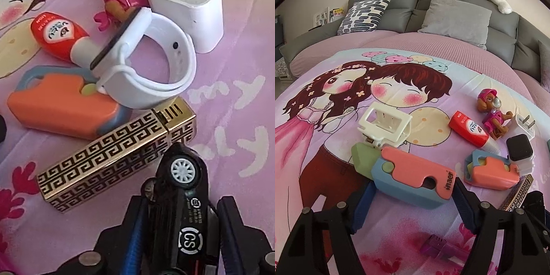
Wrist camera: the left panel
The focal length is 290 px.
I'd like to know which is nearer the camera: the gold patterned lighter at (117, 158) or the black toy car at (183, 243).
The black toy car is nearer.
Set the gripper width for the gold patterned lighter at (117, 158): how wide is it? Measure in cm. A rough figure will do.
Approximately 2 centimetres.
